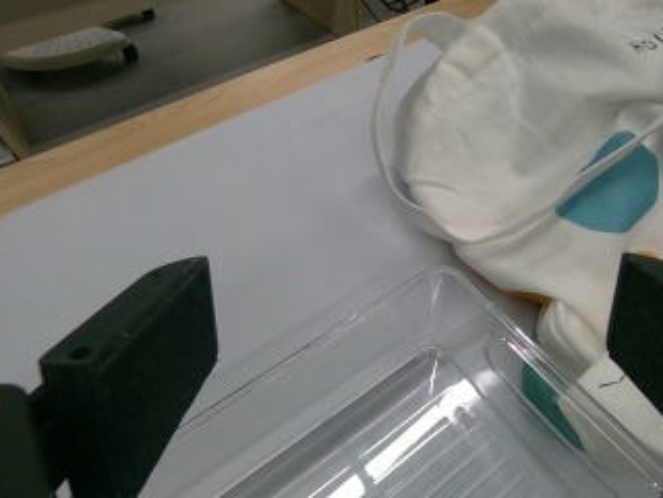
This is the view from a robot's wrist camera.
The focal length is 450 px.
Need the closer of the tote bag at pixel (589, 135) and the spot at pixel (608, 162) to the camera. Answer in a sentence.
Looking at the tote bag at pixel (589, 135) and the spot at pixel (608, 162), the camera sits closer to the spot at pixel (608, 162).

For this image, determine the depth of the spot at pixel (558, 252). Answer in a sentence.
In this image, the depth of the spot at pixel (558, 252) is roughly 23.3 cm.

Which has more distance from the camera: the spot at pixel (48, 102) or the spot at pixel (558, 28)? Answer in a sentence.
For the spot at pixel (558, 28) versus the spot at pixel (48, 102), the deeper object is the spot at pixel (48, 102).

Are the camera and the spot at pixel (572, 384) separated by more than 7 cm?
Yes

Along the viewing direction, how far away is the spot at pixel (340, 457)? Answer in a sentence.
The z-distance from the camera to the spot at pixel (340, 457) is 22.3 cm.

